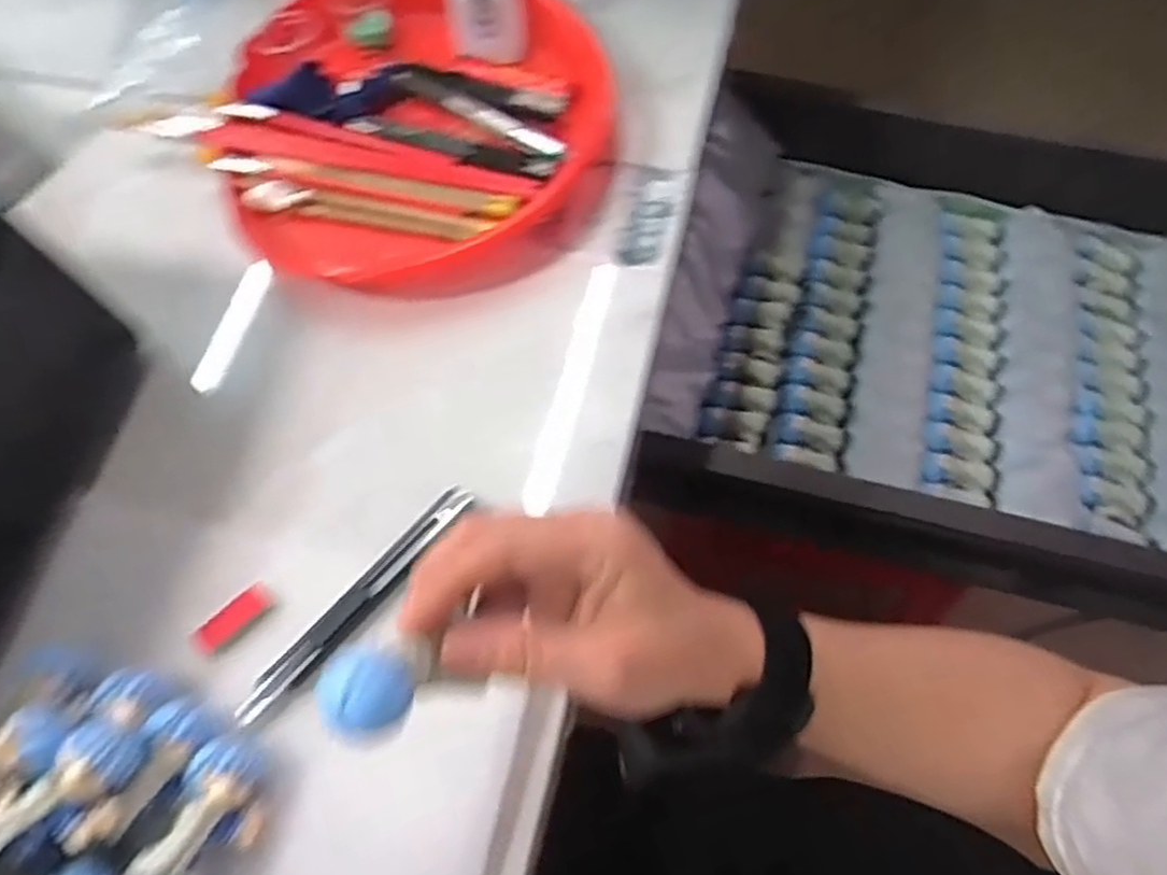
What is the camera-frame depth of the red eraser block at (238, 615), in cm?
37.0
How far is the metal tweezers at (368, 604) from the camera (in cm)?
37.3
